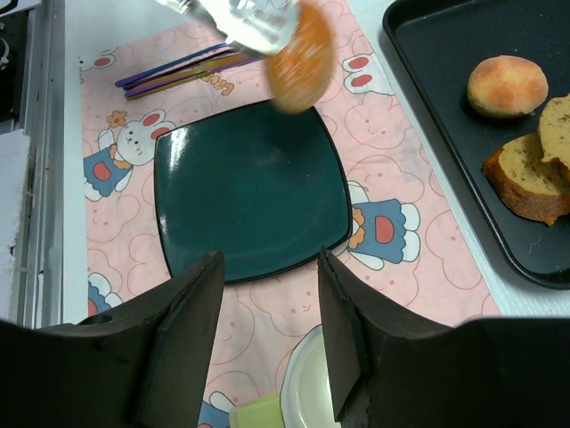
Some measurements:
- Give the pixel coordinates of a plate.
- <249, 187>
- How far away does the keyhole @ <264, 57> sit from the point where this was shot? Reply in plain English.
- I can't tell, because I don't see any keyhole.
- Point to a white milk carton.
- This photo doesn't show any white milk carton.
